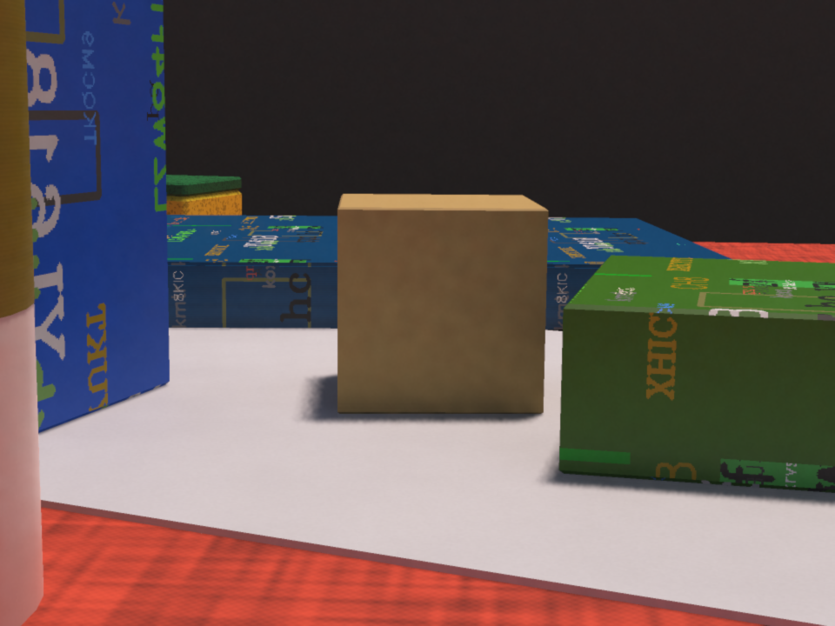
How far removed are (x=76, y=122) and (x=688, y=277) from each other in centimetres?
12.8

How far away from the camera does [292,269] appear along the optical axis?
39.3 cm

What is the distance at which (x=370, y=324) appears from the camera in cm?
28.4

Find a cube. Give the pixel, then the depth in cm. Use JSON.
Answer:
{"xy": [441, 303], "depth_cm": 28.3}

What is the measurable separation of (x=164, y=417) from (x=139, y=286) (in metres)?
0.034

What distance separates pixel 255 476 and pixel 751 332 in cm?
8.9

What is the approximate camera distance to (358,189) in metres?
0.901

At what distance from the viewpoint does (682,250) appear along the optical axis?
437mm

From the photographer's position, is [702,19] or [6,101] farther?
[702,19]

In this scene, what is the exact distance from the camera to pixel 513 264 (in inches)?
11.13

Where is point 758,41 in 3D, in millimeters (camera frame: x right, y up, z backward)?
(219, 175, -869)

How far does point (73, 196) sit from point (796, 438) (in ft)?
0.484

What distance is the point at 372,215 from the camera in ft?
0.919

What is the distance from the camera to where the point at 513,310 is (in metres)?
0.284

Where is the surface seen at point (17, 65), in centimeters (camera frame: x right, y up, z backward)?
(-4.9, 3.1, -16.7)

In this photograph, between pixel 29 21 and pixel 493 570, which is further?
pixel 29 21

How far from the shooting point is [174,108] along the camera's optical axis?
901 mm
